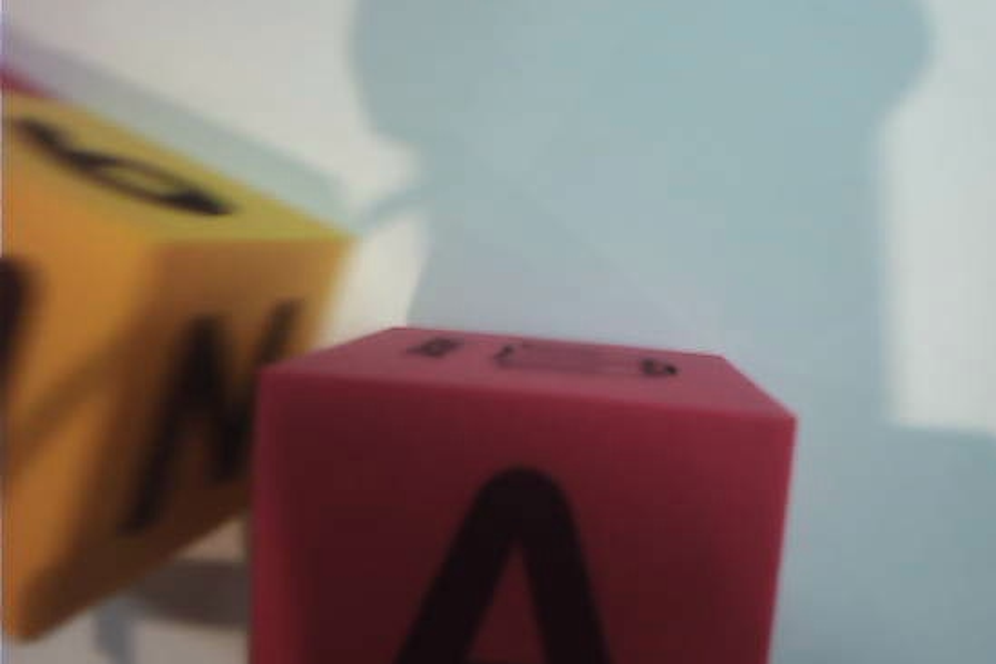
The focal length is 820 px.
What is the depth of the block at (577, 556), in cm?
7.9
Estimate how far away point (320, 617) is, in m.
0.079
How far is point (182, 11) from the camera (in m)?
0.124
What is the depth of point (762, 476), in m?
0.077
